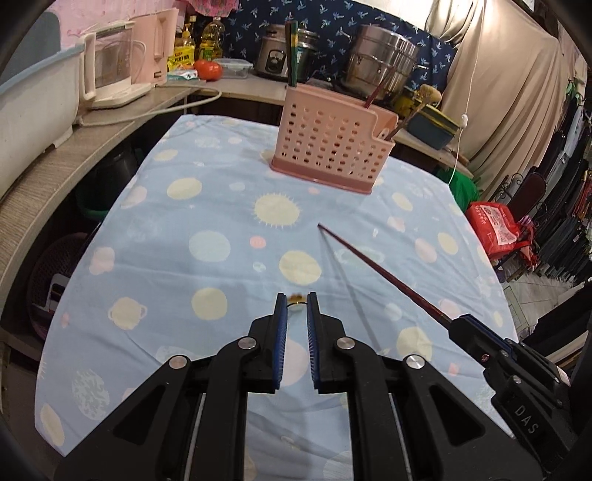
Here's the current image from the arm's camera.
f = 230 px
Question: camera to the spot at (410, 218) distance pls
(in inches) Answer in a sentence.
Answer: I'd estimate 14.9in.

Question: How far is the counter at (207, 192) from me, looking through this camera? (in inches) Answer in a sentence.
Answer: The counter at (207, 192) sits about 11.9in away.

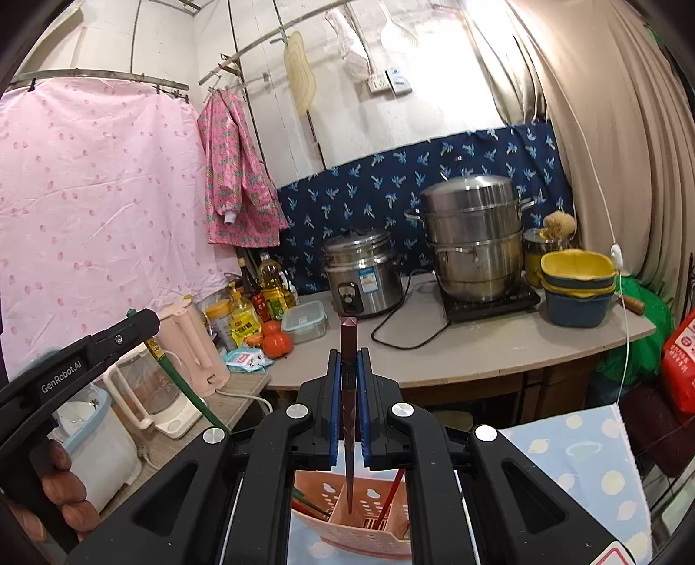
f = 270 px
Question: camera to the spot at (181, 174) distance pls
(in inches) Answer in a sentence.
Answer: I'd estimate 34.4in.

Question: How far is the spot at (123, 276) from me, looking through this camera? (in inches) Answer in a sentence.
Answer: The spot at (123, 276) sits about 24.2in away.

